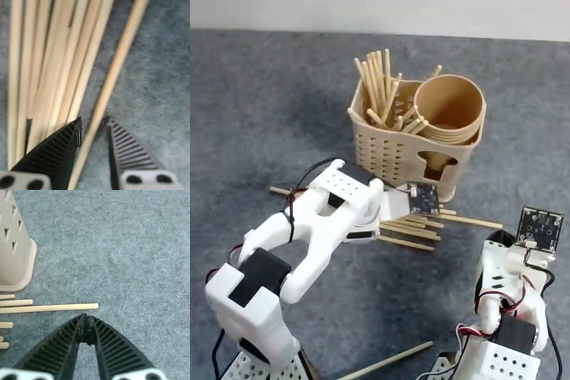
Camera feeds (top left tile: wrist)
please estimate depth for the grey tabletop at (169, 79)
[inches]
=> 4.2
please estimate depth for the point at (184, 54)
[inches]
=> 3.9
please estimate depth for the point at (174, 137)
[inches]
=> 4.8
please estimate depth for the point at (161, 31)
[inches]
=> 3.8
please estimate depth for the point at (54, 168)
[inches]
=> 3.3
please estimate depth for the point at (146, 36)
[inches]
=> 3.8
